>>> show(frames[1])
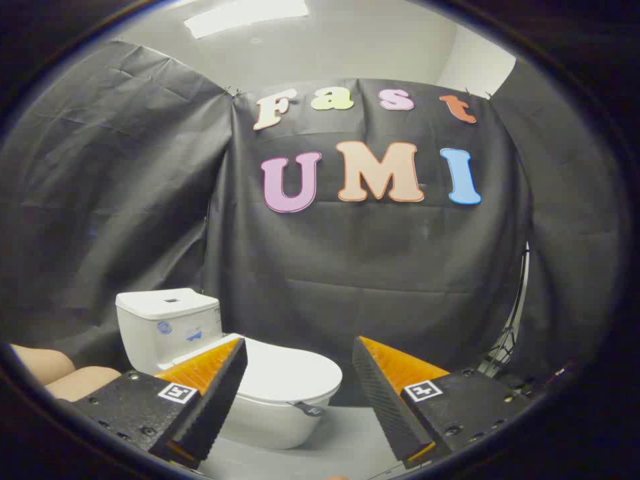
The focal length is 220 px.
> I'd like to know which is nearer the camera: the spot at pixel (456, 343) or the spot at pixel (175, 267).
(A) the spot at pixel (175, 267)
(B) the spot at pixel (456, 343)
B
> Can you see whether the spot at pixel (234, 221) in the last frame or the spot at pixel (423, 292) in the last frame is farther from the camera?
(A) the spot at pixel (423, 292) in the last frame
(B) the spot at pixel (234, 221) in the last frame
B
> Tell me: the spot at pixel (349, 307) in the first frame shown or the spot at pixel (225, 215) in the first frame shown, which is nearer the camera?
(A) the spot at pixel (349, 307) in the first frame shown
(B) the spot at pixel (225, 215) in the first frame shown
A
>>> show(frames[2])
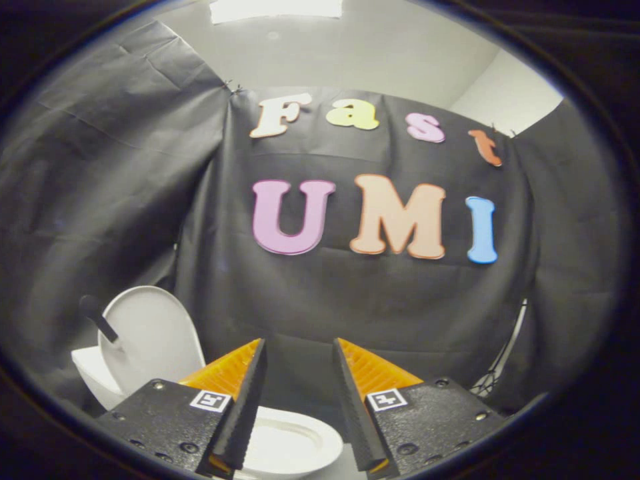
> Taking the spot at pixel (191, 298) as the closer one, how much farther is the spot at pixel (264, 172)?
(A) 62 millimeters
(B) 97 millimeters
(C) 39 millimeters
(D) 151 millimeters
D
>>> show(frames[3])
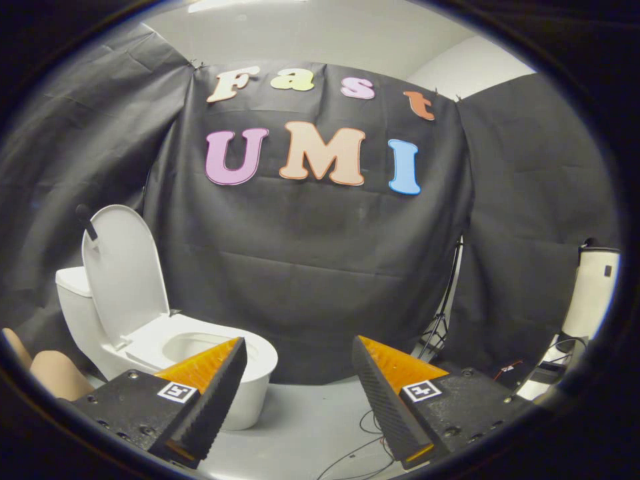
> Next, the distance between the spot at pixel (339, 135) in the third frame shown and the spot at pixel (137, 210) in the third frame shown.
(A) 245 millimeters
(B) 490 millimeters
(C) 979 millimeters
C
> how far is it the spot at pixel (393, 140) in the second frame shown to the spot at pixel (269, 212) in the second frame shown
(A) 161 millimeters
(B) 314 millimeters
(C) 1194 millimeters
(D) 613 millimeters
D
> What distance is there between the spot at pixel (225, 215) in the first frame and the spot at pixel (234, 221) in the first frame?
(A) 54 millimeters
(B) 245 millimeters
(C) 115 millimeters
A
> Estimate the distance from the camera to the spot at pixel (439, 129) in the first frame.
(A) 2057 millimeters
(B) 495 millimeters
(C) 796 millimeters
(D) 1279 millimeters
C
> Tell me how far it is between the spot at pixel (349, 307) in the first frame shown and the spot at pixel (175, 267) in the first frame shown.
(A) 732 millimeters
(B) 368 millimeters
A
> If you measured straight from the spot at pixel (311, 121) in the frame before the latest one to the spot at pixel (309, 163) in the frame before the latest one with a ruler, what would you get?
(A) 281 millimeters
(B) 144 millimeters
A
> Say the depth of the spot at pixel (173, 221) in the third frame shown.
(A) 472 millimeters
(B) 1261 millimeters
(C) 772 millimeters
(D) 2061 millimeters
C
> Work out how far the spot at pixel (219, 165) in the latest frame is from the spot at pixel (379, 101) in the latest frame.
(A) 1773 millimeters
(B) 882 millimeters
B
